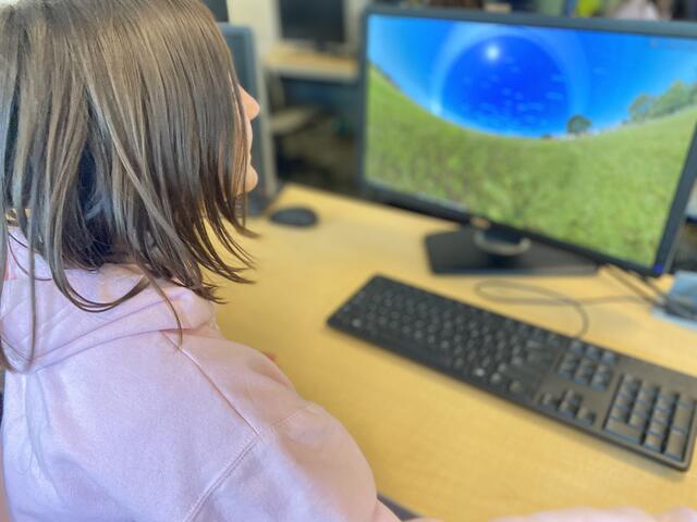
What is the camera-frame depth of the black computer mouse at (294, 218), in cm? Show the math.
Edges: (269, 216), (318, 216)
True size across the line of sight ≈ 9.7 cm
Size in the image = 318 − 269 = 49 px
Focal length ≈ 570 px
Distance = focal length × true size ÷ size in the image = 570 × 9.7 ÷ 49 = 112.8 cm
